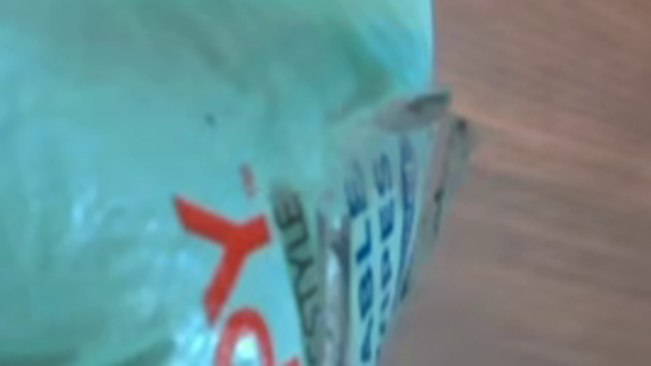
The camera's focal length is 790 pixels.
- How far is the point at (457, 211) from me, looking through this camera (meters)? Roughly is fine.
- Looks like 0.17 metres.
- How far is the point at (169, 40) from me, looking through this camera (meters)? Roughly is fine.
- Looks like 0.11 metres.
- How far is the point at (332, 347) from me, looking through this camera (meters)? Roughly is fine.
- Looks like 0.10 metres.
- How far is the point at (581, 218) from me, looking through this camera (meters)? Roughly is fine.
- Looks like 0.20 metres.
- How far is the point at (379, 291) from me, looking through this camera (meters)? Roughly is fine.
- Looks like 0.12 metres.
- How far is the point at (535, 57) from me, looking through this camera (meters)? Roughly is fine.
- Looks like 0.17 metres.
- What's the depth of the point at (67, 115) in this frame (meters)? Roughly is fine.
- About 0.11 metres from the camera.
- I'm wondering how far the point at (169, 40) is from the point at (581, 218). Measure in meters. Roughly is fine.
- About 0.12 metres.
